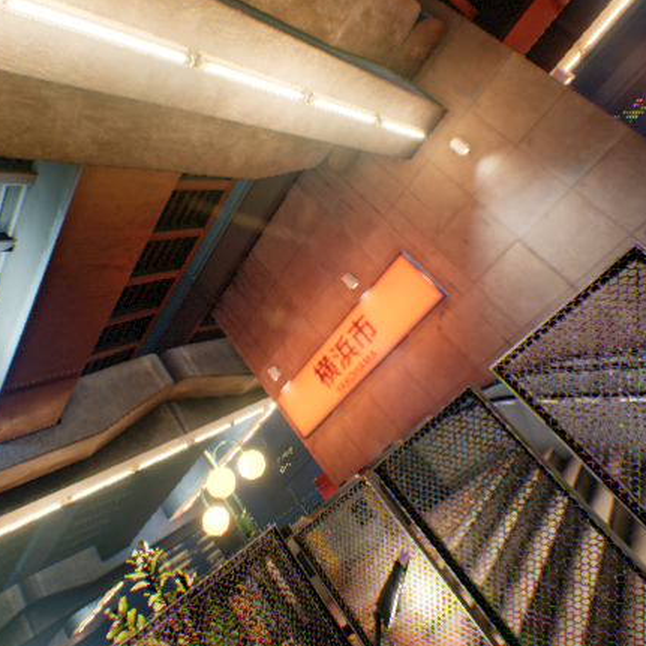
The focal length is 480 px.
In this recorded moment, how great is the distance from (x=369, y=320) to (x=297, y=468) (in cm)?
3970

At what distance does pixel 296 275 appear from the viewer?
15.2 metres

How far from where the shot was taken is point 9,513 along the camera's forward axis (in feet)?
43.6

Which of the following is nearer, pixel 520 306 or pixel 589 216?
pixel 589 216

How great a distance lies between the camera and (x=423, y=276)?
1261 centimetres

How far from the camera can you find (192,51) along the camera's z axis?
5.70m

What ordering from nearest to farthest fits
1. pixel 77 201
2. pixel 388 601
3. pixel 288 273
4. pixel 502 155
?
pixel 388 601 → pixel 77 201 → pixel 502 155 → pixel 288 273

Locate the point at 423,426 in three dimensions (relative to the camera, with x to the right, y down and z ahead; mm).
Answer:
(754, 769, 3841)

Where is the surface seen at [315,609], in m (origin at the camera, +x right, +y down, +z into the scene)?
(-0.08, 2.44, 4.44)

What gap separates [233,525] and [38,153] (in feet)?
130

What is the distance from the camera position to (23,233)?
9.33m

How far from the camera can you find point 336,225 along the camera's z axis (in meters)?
14.0

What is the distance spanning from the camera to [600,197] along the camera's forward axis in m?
10.3

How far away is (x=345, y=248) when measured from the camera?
14.0 m

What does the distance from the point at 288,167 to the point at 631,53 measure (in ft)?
97.7

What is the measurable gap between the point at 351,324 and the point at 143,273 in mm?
6343

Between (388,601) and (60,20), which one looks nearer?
(388,601)

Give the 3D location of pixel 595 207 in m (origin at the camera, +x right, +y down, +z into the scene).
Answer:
(5.74, -2.50, 10.37)

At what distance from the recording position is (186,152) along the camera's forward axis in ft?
25.7

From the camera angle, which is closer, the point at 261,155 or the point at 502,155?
the point at 261,155

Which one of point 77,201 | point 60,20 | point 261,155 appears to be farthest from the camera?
point 261,155

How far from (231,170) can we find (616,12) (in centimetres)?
1770

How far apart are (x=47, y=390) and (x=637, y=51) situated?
118 feet
